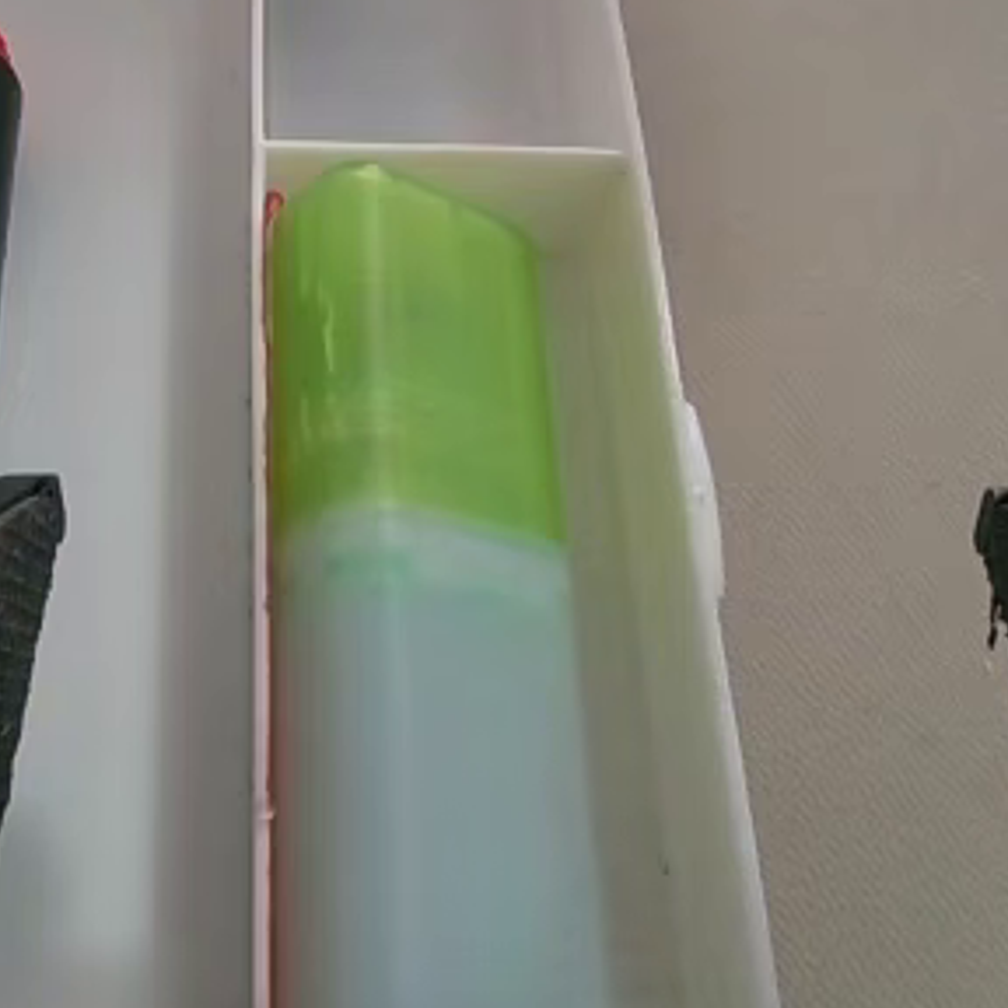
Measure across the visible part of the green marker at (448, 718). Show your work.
Physical size ~ 2.7 cm
Opposite edges: (277, 725), (581, 713)
Size in the image = sqrt((581 - 277)**2 + (725 - 713)**2) = 304 px
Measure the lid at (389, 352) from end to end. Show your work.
Physical size ~ 2.6 cm
Opposite edges: (275, 355), (544, 350)
Size in the image = sqrt((544 - 275)**2 + (355 - 350)**2) = 269 px
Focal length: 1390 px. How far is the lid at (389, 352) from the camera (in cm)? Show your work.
Distance from the camera = focal length * physical size / size in the image = 1390 * 2.6 / 269 = 13.4 cm
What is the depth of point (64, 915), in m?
0.118
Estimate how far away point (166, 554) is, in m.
0.133
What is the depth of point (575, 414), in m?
0.139
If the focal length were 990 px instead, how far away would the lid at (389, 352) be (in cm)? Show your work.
Distance from the camera = focal length * physical size / size in the image = 990 * 2.6 / 269 = 9.6 cm
